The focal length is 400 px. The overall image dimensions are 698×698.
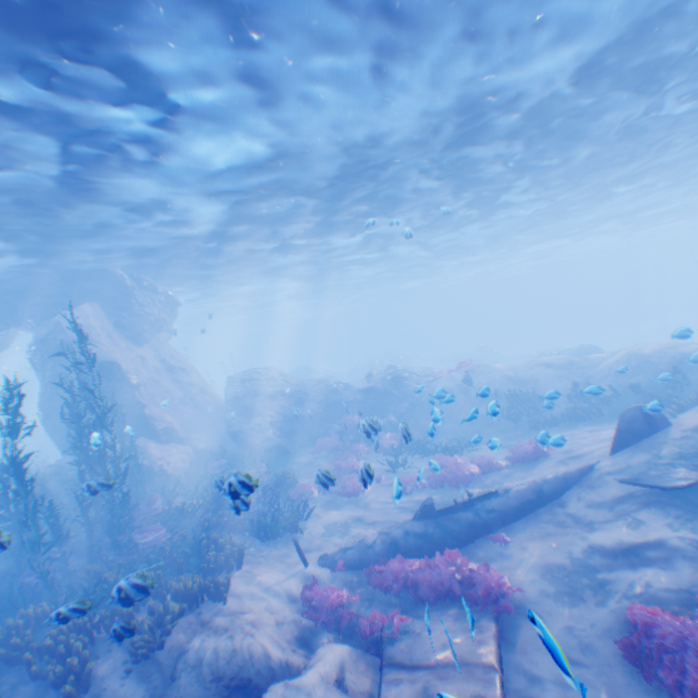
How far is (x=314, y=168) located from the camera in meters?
15.4

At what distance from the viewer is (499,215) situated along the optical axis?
28.5 m

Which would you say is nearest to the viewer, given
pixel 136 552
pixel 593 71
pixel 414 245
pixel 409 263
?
pixel 136 552

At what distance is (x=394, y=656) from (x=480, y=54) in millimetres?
13924

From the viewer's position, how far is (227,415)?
22600mm

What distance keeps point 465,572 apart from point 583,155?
65.3 feet

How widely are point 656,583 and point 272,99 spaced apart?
44.9ft

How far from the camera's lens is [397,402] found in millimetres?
24510

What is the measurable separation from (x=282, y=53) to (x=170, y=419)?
17.7 metres

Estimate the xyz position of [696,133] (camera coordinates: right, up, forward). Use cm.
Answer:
(1652, 1020, 1971)

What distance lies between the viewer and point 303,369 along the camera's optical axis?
4524 centimetres

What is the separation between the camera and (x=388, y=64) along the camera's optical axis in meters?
10.4

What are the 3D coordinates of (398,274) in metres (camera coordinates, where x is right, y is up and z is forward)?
(5.81, 8.64, 47.84)

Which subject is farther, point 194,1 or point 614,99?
point 614,99

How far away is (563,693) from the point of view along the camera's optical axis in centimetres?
634

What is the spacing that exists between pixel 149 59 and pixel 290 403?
696 inches

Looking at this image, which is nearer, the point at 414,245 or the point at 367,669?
the point at 367,669

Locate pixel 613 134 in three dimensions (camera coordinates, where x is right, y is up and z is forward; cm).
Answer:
(1142, 920, 1786)

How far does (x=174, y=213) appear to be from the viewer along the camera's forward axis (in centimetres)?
1700

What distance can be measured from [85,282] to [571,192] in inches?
1162

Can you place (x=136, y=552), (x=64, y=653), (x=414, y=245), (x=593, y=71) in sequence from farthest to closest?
1. (x=414, y=245)
2. (x=593, y=71)
3. (x=136, y=552)
4. (x=64, y=653)

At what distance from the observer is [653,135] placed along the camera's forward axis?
18948 mm

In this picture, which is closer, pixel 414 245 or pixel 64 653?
pixel 64 653
